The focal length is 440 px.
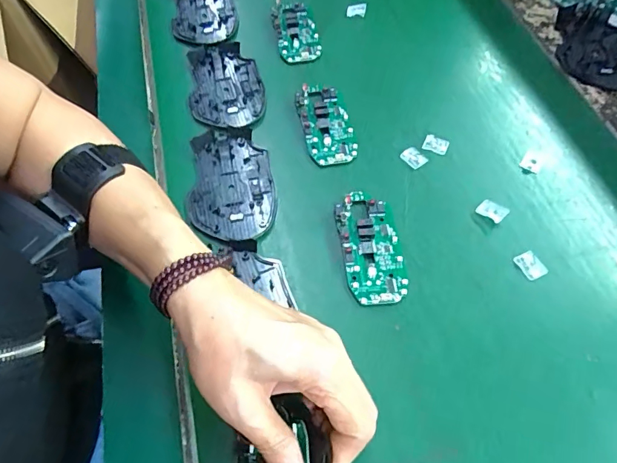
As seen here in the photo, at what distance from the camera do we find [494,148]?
41.1 cm

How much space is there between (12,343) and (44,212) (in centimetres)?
9.4

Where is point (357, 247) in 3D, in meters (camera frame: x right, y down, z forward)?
(0.038, 0.013, 0.353)

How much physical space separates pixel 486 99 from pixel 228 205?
0.27 meters

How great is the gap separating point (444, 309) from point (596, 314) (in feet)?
0.35

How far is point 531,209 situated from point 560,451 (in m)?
0.18

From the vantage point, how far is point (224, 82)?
1.420ft

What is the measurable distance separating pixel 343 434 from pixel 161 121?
0.32 metres

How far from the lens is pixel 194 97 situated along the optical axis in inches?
16.61

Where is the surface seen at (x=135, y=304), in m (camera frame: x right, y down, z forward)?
(-0.128, 0.054, 0.313)

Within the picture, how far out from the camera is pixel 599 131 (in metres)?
0.42

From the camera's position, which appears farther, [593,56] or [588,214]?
[593,56]

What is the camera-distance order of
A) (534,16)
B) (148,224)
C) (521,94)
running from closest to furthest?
(148,224)
(521,94)
(534,16)

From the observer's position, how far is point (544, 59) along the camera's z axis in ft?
1.51

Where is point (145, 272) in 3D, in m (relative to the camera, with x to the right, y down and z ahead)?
(-0.098, 0.024, 0.255)

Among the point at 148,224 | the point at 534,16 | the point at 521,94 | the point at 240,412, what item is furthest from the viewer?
the point at 534,16

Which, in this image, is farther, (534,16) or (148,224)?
(534,16)

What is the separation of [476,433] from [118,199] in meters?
0.27

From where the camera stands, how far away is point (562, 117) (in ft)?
1.39

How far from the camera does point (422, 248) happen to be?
0.37 metres

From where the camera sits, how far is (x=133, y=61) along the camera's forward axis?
454 mm

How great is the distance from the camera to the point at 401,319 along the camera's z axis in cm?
33.6
